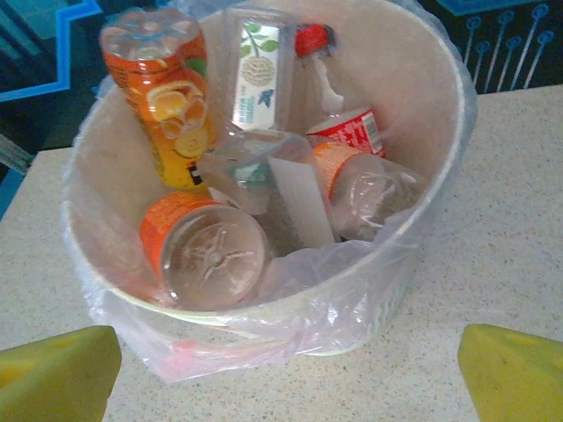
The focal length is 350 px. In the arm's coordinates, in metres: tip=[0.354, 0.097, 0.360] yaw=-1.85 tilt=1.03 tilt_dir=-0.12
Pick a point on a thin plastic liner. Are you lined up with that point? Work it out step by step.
Thin plastic liner: at (325, 299)
Going straight down, the gripper lands at: (367, 404)
Error right in the image ≈ 0.003 m
Error up in the image ≈ 0.029 m
Image right, in the arm's axes = (cos(yaw), sin(yaw)) = (cos(-1.85), sin(-1.85)) = (-0.276, -0.961)
Image up, in the arm's axes = (-sin(yaw), cos(yaw)) = (0.961, -0.276)
Move = error right × image right + error up × image up = 0.003 × (-0.276, -0.961) + 0.029 × (0.961, -0.276) = (0.027, -0.011) m
Target = tip + move = (0.354, 0.097) + (0.027, -0.011) = (0.381, 0.086) m
Distance to move = √(0.027² + (-0.011)²) = 0.029 m
Lined up (within 0.02 m)? 0.029 ≥ 0.02, so no
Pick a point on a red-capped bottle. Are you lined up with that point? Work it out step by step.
Red-capped bottle: at (339, 114)
Going straight down, the gripper lands at: (367, 404)
Error right in the image ≈ 0.016 m, after correcting for the viewing angle (in raw pixels, the point is left of the landing spot)
Error up in the image ≈ 0.222 m
Image right, in the arm's axes = (cos(yaw), sin(yaw)) = (cos(-1.85), sin(-1.85)) = (-0.276, -0.961)
Image up, in the arm's axes = (-sin(yaw), cos(yaw)) = (0.961, -0.276)
Move = error right × image right + error up × image up = 0.016 × (-0.276, -0.961) + 0.222 × (0.961, -0.276) = (0.209, -0.077) m
Target = tip + move = (0.354, 0.097) + (0.209, -0.077) = (0.563, 0.020) m
Distance to move = √(0.209² + (-0.077)²) = 0.223 m
Lined up (within 0.02 m)? 0.223 ≥ 0.02, so no
